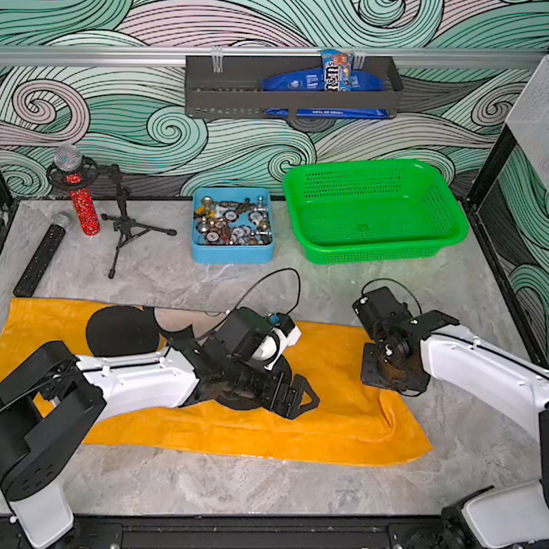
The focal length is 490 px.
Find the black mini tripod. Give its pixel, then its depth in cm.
(126, 227), 109.3 cm
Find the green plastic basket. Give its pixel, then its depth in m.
(378, 211), 1.197 m
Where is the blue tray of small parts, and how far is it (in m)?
(234, 225), 1.173 m
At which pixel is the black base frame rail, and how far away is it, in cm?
(414, 542), 73.3 cm
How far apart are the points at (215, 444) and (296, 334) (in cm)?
24.2
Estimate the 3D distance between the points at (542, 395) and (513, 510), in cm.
17.7
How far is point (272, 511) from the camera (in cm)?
79.0
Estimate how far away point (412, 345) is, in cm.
63.2
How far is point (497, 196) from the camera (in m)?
1.19
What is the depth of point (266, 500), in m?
0.80
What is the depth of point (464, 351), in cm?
57.9
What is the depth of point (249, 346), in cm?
70.6
